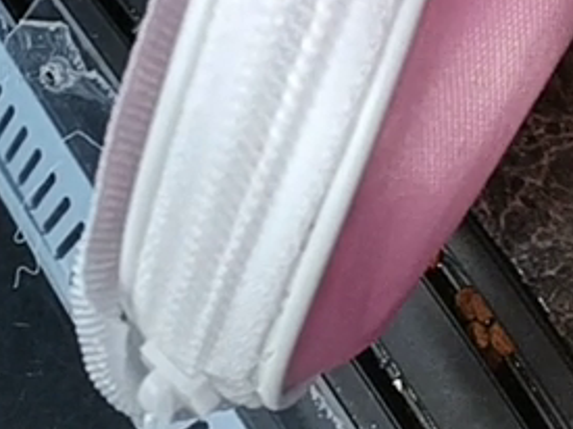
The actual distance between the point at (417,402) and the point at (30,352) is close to 142 mm.
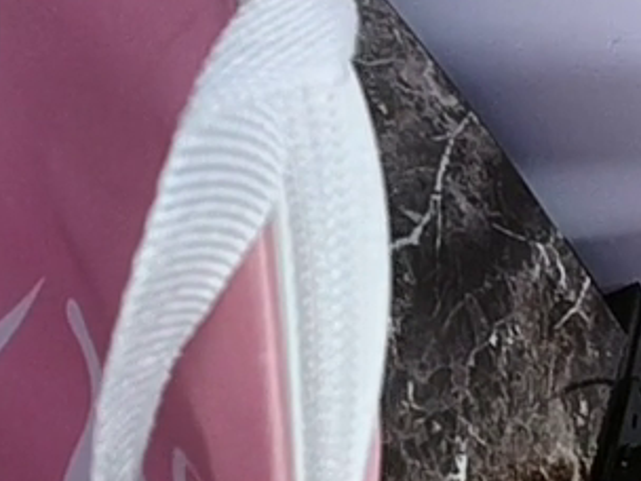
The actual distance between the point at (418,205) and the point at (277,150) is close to 387 mm.
